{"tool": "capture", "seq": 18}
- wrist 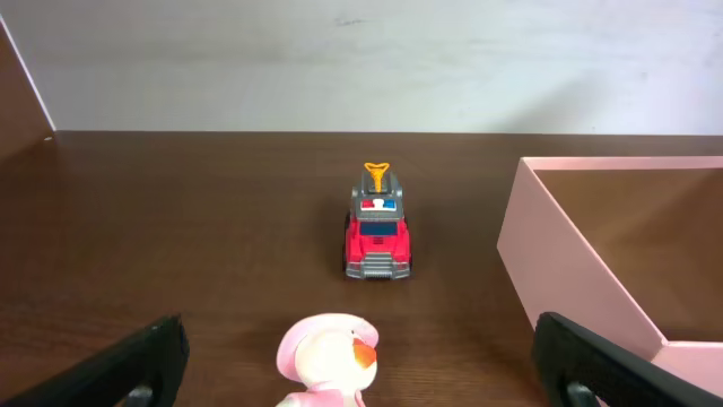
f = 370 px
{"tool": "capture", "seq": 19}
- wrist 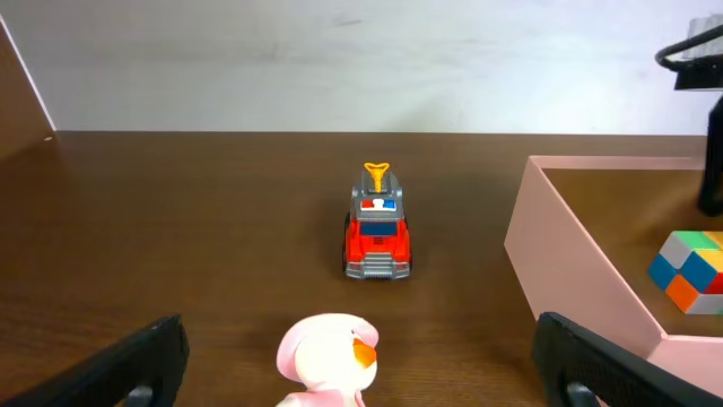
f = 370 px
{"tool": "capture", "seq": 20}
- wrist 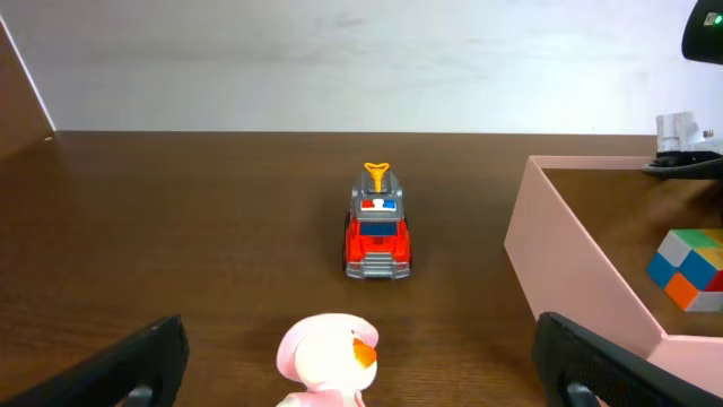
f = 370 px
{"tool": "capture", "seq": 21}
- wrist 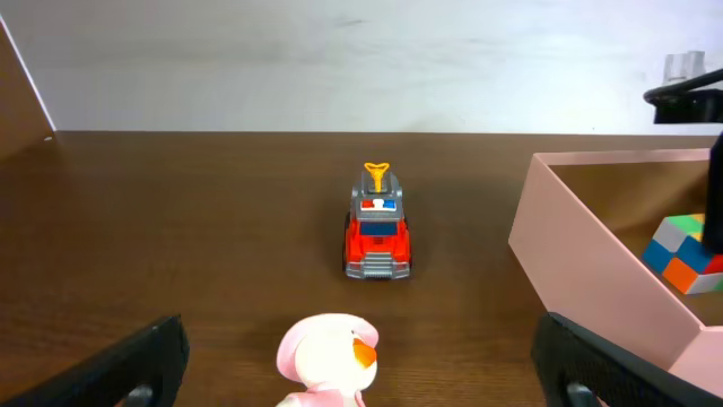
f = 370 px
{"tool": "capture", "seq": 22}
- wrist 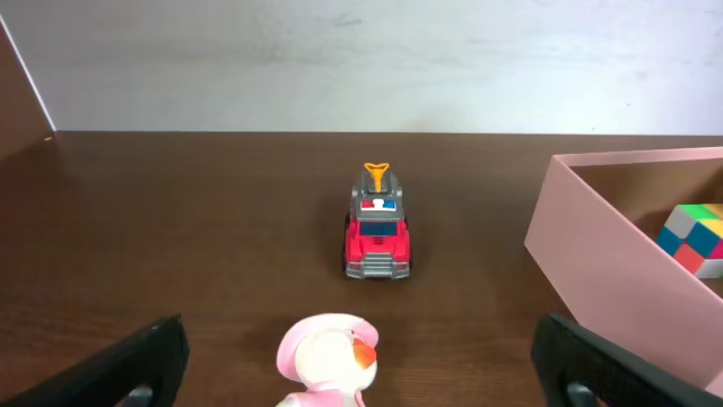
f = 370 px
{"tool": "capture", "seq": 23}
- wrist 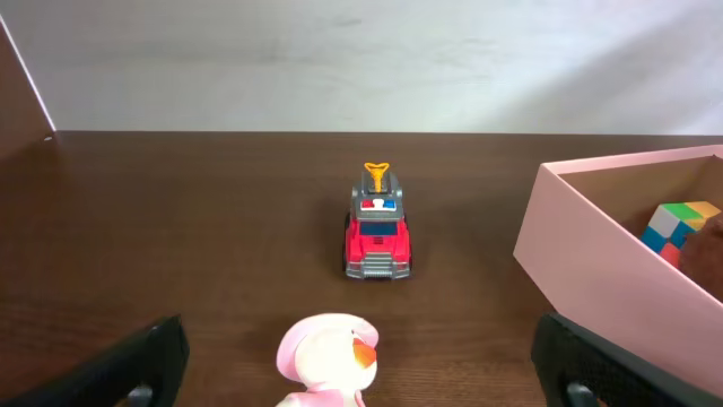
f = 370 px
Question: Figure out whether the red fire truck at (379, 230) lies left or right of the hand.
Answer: right

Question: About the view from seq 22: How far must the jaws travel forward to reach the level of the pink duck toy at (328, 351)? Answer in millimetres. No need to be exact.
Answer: 95

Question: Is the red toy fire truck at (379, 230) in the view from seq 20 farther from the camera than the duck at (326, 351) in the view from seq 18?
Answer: yes

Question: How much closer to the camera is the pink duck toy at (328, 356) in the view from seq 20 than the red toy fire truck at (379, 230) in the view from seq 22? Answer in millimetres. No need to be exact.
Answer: 92

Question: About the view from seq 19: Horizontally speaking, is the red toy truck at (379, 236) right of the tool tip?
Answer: yes

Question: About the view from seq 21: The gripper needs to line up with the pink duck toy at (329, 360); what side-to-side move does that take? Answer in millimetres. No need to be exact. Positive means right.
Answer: -20

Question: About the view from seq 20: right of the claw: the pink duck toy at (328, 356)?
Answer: no

